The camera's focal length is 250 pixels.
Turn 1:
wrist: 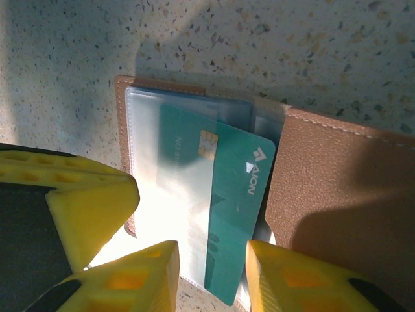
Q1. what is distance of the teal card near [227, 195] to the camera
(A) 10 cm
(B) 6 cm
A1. (A) 10 cm

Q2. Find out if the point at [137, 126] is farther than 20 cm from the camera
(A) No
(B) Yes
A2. (A) No

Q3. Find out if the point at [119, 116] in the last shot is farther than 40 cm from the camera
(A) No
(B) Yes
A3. (A) No

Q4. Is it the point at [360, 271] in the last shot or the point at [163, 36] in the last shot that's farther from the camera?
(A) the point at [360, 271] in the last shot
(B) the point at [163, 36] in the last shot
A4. (B) the point at [163, 36] in the last shot

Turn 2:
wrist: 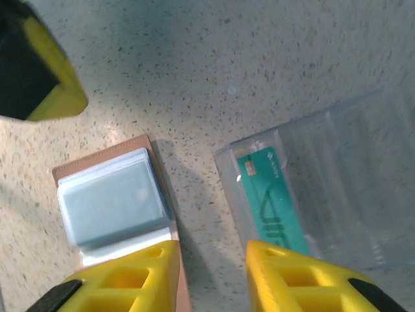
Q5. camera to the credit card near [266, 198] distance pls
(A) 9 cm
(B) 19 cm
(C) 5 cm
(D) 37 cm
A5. (B) 19 cm

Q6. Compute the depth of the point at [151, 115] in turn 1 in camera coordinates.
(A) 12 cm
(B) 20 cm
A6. (A) 12 cm

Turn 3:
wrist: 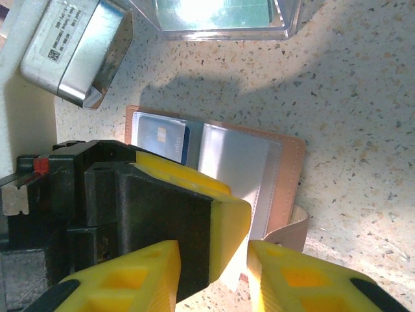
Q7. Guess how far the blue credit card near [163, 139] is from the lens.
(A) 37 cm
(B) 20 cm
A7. (B) 20 cm

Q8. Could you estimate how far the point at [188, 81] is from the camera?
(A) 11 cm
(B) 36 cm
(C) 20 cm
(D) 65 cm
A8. (C) 20 cm

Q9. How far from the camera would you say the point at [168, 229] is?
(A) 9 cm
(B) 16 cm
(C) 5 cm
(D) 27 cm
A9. (A) 9 cm

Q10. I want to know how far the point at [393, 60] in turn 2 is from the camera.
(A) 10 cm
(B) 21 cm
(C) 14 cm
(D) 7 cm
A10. (B) 21 cm

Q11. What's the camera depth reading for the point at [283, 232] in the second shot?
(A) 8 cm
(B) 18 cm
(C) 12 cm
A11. (B) 18 cm

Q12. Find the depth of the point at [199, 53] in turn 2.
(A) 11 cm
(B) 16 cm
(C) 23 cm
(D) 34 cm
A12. (C) 23 cm

